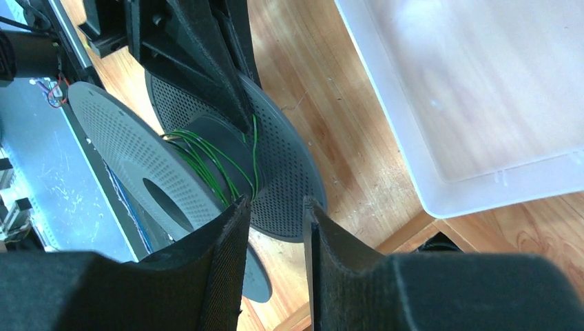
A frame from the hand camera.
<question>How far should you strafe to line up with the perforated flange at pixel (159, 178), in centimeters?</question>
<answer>Left: 6.8 centimeters.</answer>
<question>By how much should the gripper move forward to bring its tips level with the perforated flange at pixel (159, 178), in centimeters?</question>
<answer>2.1 centimeters.</answer>
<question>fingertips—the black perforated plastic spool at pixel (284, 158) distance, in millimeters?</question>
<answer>47 millimeters.</answer>
